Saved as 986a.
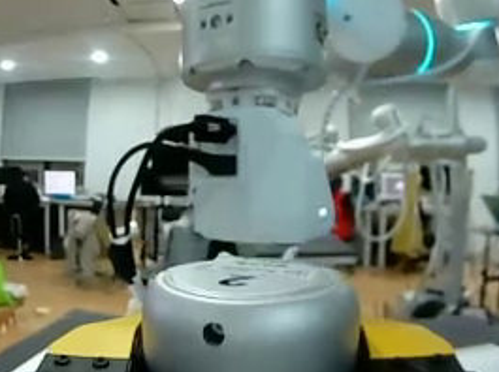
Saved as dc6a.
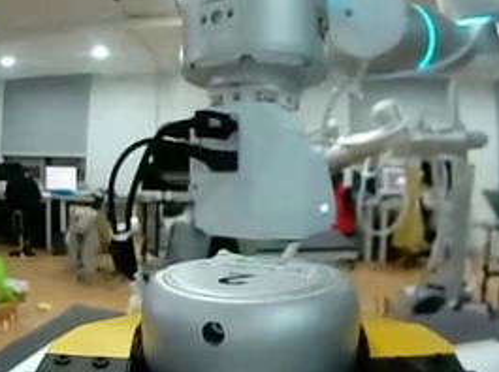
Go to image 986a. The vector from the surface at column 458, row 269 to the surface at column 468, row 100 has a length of 3.60 meters.
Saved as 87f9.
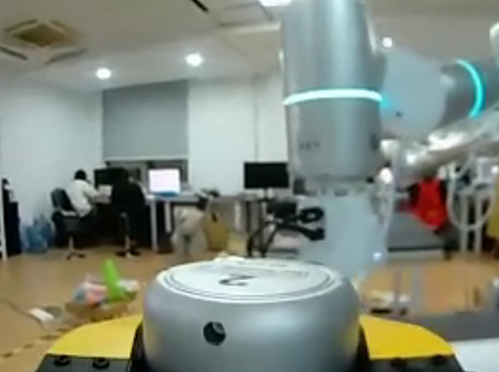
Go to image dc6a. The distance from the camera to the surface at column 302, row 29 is 0.21 meters.
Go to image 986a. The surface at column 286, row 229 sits 0.21 meters from the camera.
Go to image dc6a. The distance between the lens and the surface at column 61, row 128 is 4.81 meters.
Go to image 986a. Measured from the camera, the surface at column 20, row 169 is 4.52 meters away.
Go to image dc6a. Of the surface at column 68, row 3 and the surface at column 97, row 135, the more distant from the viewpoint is the surface at column 97, row 135.
